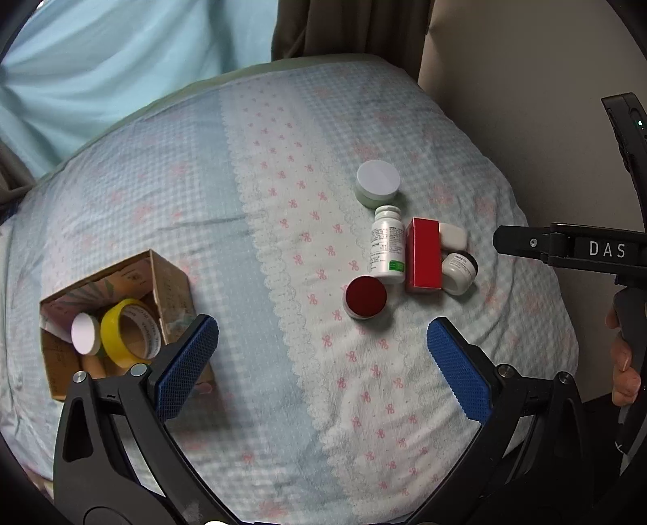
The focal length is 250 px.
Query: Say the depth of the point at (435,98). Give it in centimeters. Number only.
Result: 69.3
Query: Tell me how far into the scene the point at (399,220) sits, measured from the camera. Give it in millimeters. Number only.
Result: 344
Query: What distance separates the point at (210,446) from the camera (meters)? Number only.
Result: 0.239
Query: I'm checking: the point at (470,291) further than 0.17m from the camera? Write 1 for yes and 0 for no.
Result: 1
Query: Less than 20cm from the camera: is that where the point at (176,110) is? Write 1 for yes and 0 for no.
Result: 0
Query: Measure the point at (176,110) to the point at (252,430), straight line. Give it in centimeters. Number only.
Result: 69.2
